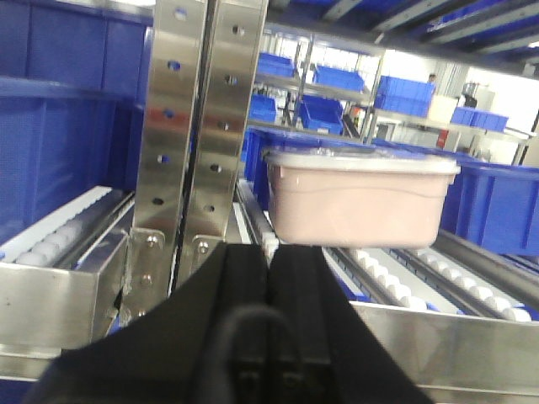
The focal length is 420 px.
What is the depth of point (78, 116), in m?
0.560
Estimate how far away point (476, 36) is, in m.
1.139
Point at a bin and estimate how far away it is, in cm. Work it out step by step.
Position in the image: (359, 197)
Opposite edges: (269, 194), (445, 196)
Apparent size = sqrt((445 - 269)^2 + (196 - 194)^2) = 176 px
Real size ≈ 27.2 cm
Depth = focal length * real size / apparent size = 420 * 27.2 / 176 = 64.9 cm
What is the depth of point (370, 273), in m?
0.590
